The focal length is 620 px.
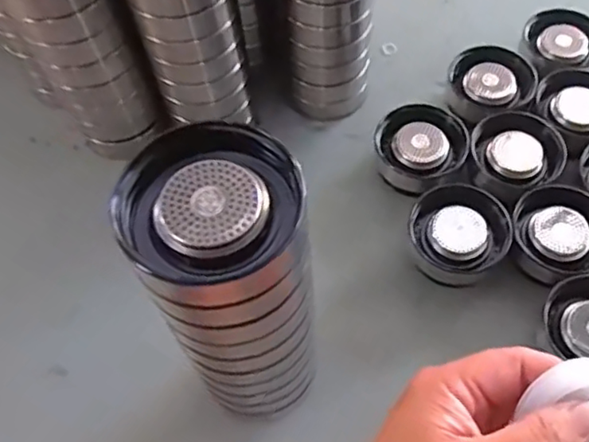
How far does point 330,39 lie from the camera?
43.9 cm

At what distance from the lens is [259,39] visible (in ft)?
1.630

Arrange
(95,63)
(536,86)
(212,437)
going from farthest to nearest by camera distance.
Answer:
(536,86) > (95,63) > (212,437)

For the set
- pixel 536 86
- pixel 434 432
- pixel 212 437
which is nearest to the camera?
pixel 434 432

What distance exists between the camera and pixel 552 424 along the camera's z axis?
0.828 ft

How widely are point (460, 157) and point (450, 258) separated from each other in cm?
8.3

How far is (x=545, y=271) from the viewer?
0.407m

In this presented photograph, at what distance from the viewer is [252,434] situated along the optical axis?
0.377 meters

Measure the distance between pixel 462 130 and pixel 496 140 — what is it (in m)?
0.026

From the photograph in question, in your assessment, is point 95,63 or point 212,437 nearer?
point 212,437

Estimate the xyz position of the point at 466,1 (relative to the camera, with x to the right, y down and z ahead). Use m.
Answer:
(0.161, -0.205, 0.565)

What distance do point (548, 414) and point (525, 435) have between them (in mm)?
16

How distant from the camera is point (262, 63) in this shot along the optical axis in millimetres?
515

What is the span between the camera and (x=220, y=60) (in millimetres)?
421

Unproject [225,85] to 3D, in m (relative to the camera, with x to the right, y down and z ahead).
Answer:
(-0.048, -0.096, 0.439)

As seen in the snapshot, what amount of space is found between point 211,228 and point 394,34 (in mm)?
383

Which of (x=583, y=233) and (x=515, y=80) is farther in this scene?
(x=515, y=80)

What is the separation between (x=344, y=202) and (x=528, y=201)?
13.0 centimetres

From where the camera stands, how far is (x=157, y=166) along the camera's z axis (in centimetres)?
24.0

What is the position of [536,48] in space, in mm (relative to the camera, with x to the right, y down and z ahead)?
(202, -144, 502)

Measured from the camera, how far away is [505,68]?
18.83 inches

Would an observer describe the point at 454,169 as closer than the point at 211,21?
No

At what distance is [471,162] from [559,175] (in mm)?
63
